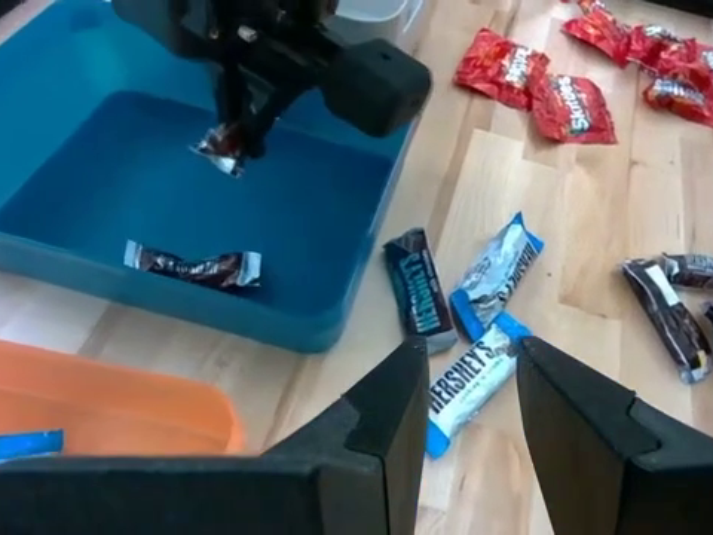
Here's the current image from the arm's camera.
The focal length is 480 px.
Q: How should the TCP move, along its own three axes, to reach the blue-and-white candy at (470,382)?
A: Right: 1.2 centimetres, down: 9.6 centimetres, forward: 13.7 centimetres
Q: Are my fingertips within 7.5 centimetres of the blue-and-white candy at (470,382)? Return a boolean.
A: False
